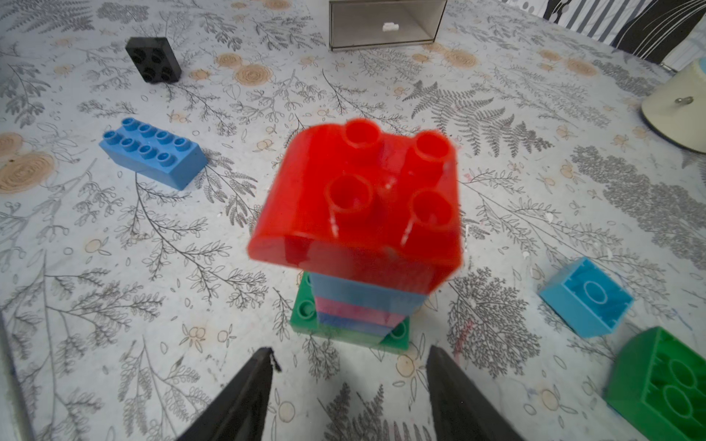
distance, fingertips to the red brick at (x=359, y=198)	2.8 inches.
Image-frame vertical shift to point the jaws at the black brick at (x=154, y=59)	Up.
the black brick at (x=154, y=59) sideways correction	Left: 7.5 inches.
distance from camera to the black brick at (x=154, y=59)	9.4 inches.
